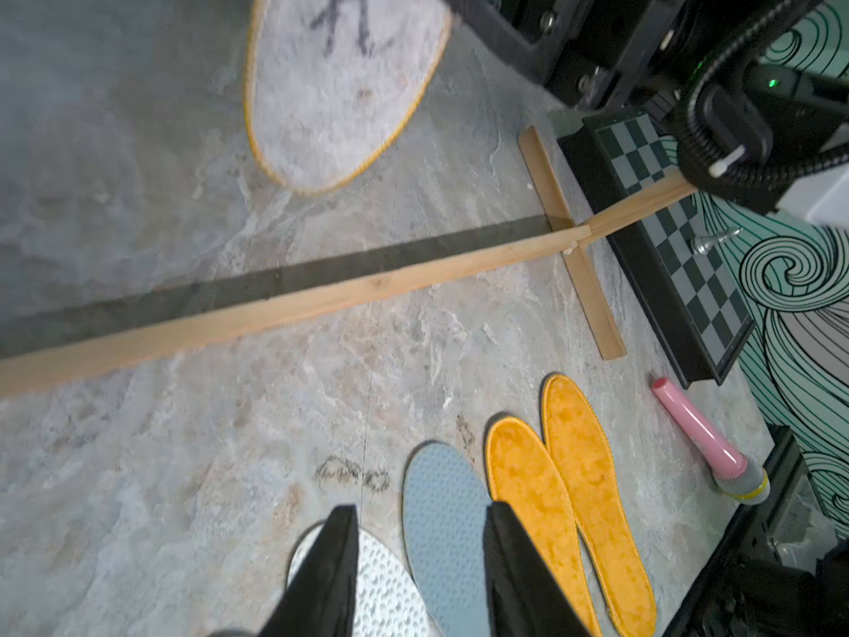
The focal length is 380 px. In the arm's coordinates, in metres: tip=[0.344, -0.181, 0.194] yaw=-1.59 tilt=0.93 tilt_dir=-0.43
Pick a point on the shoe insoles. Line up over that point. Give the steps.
Shoe insoles: pixel (341, 74)
Where the gripper would land: (287, 479)
Error right in the image ≈ -0.022 m (measured in the arm's xy plane; from this camera angle, the point appears right of the landing spot)
Error up in the image ≈ 0.160 m
Image right, in the arm's axes = (cos(yaw), sin(yaw)) = (cos(-1.59), sin(-1.59)) = (-0.019, -1.000)
Image up, in the arm's axes = (-sin(yaw), cos(yaw)) = (1.000, -0.019)
Move = error right × image right + error up × image up = -0.022 × (-0.019, -1.000) + 0.160 × (1.000, -0.019) = (0.160, 0.019) m
Target = tip + move = (0.344, -0.181) + (0.160, 0.019) = (0.504, -0.162) m
Distance to move = √(0.160² + 0.019²) = 0.161 m
Lined up already (within 0.02 m)? 0.161 ≥ 0.02, so no
